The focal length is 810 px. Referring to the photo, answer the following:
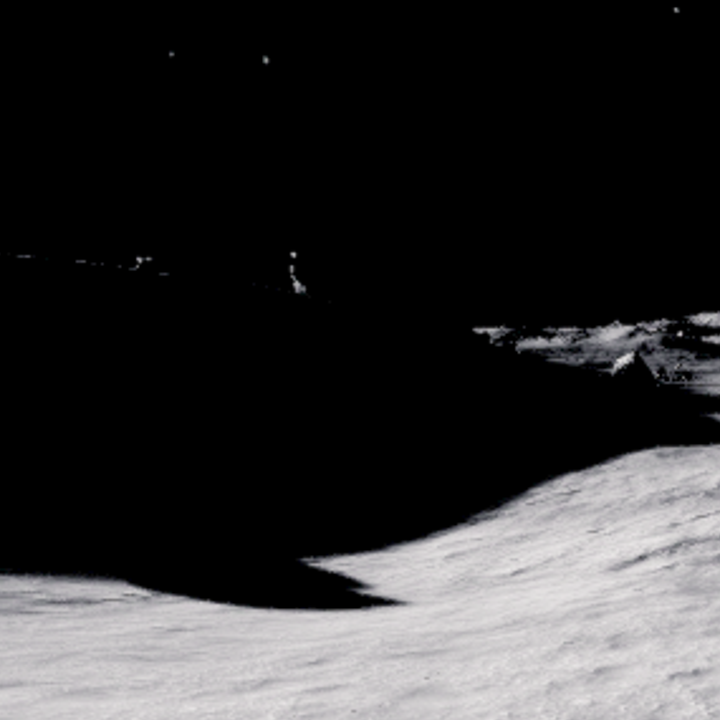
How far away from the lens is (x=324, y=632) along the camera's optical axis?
46.1ft

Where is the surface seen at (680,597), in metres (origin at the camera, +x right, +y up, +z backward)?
(5.68, -4.27, -13.29)

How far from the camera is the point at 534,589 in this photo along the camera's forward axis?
17.3 metres

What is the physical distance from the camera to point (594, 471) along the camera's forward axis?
126ft

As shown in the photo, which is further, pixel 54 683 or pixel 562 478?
pixel 562 478

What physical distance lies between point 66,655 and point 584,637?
7830mm

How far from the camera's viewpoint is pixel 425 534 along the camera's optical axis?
29145mm

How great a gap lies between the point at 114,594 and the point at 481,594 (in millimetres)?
9512

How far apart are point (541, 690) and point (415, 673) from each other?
2.11 m

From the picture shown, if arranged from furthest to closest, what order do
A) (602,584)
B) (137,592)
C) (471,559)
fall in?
(471,559) → (137,592) → (602,584)

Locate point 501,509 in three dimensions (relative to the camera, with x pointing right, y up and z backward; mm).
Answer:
(5897, -6359, -32194)

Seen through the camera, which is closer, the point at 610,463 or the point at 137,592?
the point at 137,592

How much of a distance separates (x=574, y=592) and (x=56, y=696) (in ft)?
34.3

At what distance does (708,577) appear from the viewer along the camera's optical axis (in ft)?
50.3

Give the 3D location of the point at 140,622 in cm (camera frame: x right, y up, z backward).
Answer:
(-430, -537, -1613)

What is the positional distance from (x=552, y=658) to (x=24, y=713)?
20.1ft

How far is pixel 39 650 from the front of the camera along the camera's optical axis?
509 inches

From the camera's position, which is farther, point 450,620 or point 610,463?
point 610,463

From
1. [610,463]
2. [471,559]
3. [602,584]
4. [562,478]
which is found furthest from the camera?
[610,463]

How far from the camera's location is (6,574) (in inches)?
893

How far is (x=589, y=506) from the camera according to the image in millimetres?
30197

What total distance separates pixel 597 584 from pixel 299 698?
32.5 feet

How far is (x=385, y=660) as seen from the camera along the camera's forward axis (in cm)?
1082
